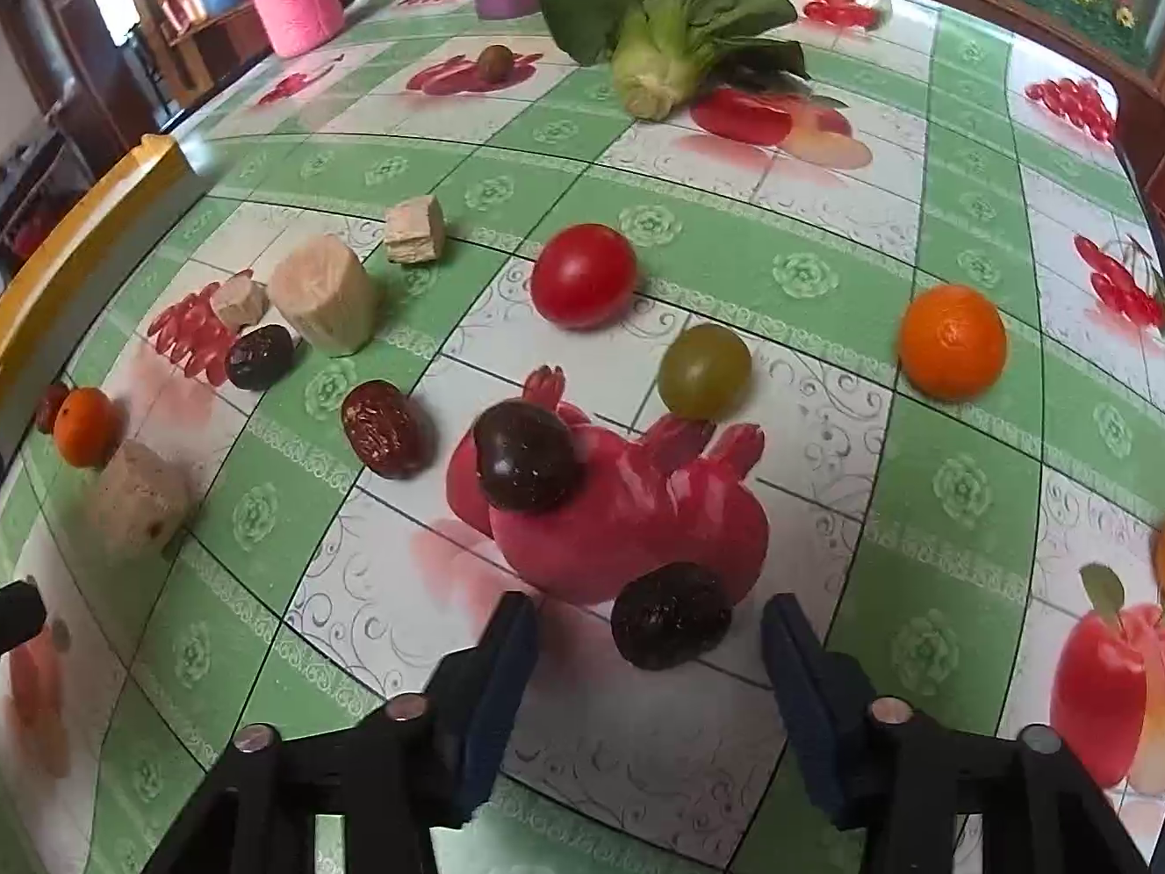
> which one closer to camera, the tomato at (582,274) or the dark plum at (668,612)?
For the tomato at (582,274) versus the dark plum at (668,612), closer to the camera is the dark plum.
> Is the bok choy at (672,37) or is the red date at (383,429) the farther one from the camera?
Of the bok choy at (672,37) and the red date at (383,429), the one with the larger depth is the bok choy.
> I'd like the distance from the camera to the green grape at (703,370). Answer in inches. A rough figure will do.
The depth of the green grape at (703,370) is 5in.
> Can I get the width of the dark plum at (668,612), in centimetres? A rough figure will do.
From the image, the width of the dark plum at (668,612) is estimated at 3cm.
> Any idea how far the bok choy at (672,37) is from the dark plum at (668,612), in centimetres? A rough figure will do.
The segment joining the bok choy at (672,37) and the dark plum at (668,612) has a length of 24cm.
